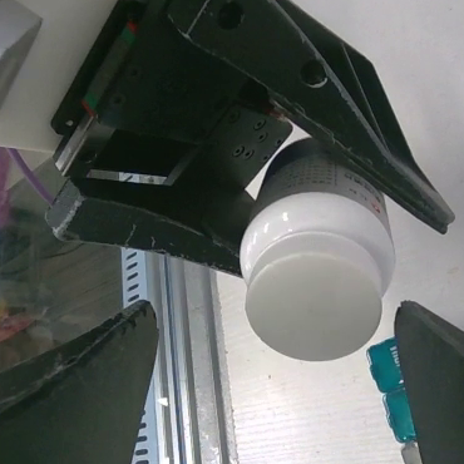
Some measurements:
<question>Determine how far the end effector tips are from the white cap at 314,296.</question>
<answer>From the end effector fingertips to the white cap at 314,296 it is 1.7 cm.</answer>
<question>From the jaws, how far left or right is the bottle at 317,246?</question>
<answer>Measured sideways from the fingers, the position of the bottle at 317,246 is 1.1 cm to the right.</answer>
